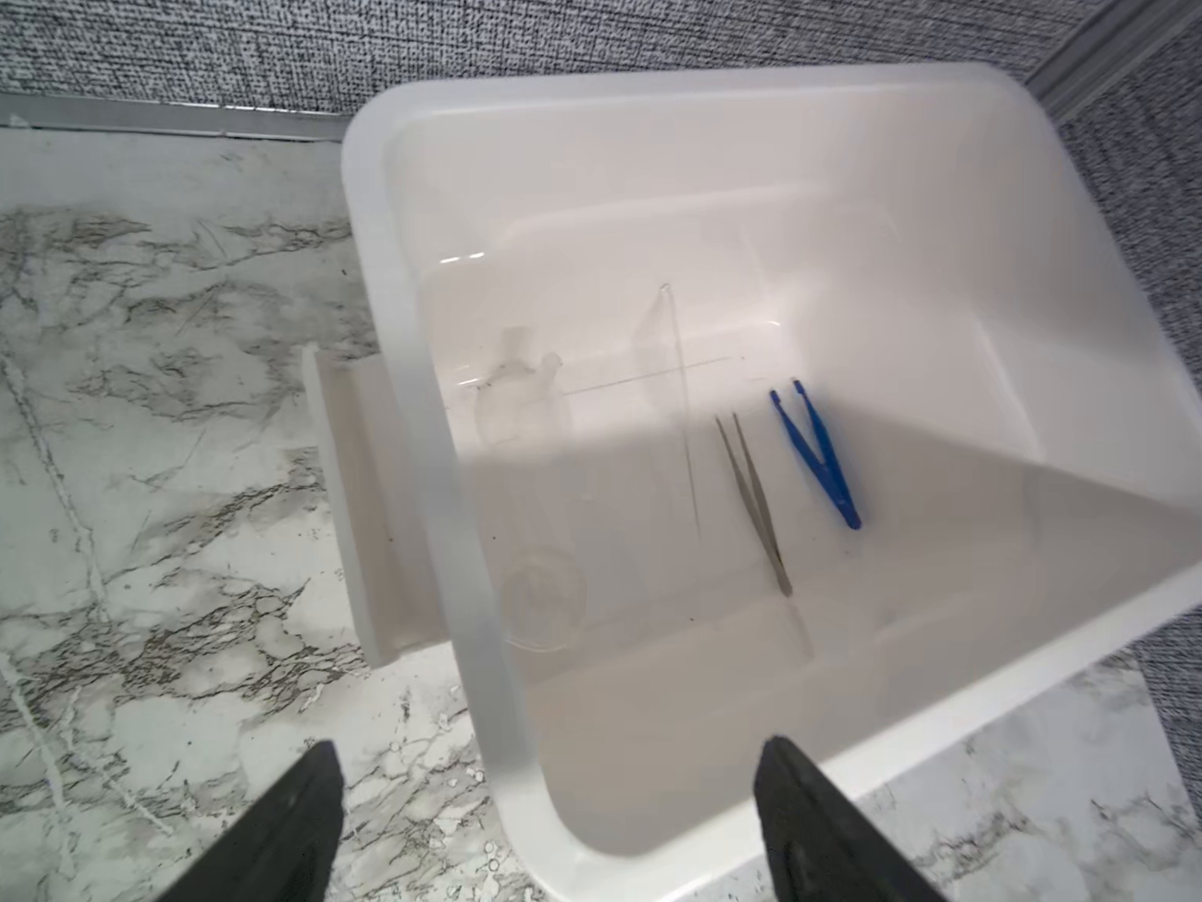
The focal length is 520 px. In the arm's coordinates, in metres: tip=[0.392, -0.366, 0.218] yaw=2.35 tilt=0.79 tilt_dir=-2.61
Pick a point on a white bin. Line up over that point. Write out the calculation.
White bin: at (403, 400)
Going straight down, the gripper lands at: (506, 738)
Gap right in the picture ≈ -0.029 m
Gap up in the picture ≈ 0.081 m
Picture right, in the arm's axes = (cos(yaw), sin(yaw)) = (cos(2.35), sin(2.35)) = (-0.703, 0.711)
Picture up, in the arm's axes = (-sin(yaw), cos(yaw)) = (-0.711, -0.703)
Move = gap right × picture right + gap up × picture up = -0.029 × (-0.703, 0.711) + 0.081 × (-0.711, -0.703) = (-0.037, -0.078) m
Target = tip + move = (0.392, -0.366) + (-0.037, -0.078) = (0.355, -0.444) m
Length of the move = √((-0.037)² + (-0.078)²) = 0.086 m
Lined up to begin with (within 0.02 m)? 0.086 ≥ 0.02, so no
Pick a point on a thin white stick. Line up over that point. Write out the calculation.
Thin white stick: at (685, 423)
Going straight down, the gripper lands at: (506, 738)
Gap right in the picture ≈ 0.152 m
Gap up in the picture ≈ 0.156 m
Picture right, in the arm's axes = (cos(yaw), sin(yaw)) = (cos(2.35), sin(2.35)) = (-0.703, 0.711)
Picture up, in the arm's axes = (-sin(yaw), cos(yaw)) = (-0.711, -0.703)
Move = gap right × picture right + gap up × picture up = 0.152 × (-0.703, 0.711) + 0.156 × (-0.711, -0.703) = (-0.218, -0.002) m
Target = tip + move = (0.392, -0.366) + (-0.218, -0.002) = (0.174, -0.368) m
Length of the move = √((-0.218)² + (-0.002)²) = 0.218 m
Lined up to begin with (within 0.02 m)? 0.218 ≥ 0.02, so no
